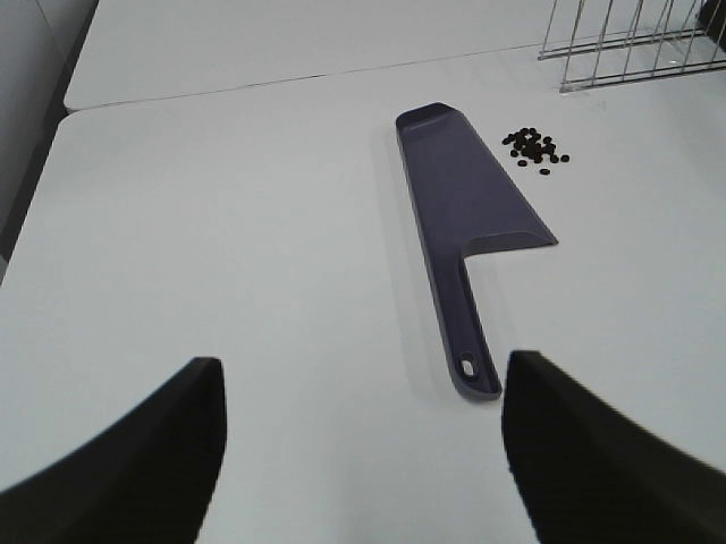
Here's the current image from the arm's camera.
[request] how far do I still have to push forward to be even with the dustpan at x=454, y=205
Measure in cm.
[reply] The axial distance from the jaws to the dustpan at x=454, y=205 is 39.7 cm.
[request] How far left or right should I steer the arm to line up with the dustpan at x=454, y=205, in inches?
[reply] For the fingers to line up with the dustpan at x=454, y=205, the hand should shift 3.6 in to the right.
